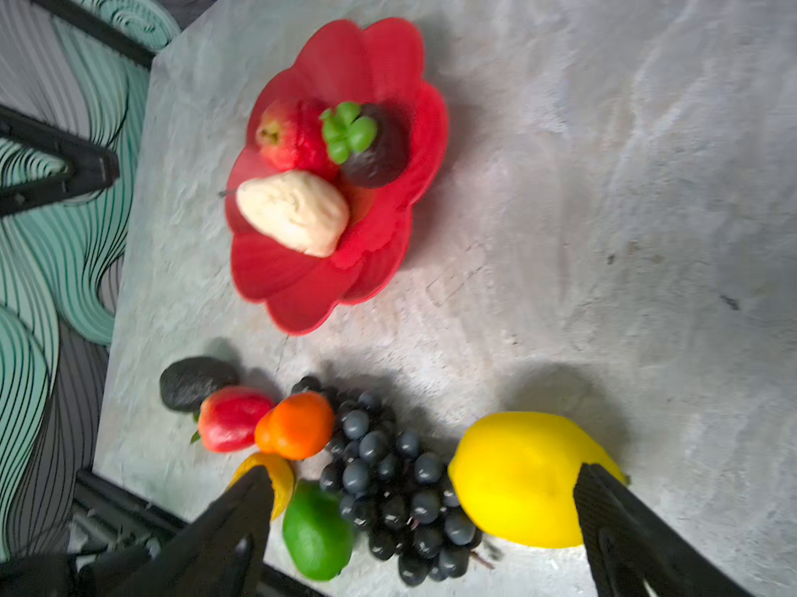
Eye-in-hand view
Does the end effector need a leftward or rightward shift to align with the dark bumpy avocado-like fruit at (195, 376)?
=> Left
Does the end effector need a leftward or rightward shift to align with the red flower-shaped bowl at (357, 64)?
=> Left
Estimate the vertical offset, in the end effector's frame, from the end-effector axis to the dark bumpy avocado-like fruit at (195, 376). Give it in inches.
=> 5.9 in down
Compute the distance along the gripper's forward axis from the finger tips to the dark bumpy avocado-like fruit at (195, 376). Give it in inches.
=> 8.7 in
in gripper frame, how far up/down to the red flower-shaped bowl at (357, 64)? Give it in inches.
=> 4.7 in up
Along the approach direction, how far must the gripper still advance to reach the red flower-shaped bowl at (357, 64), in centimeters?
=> 29.4 cm
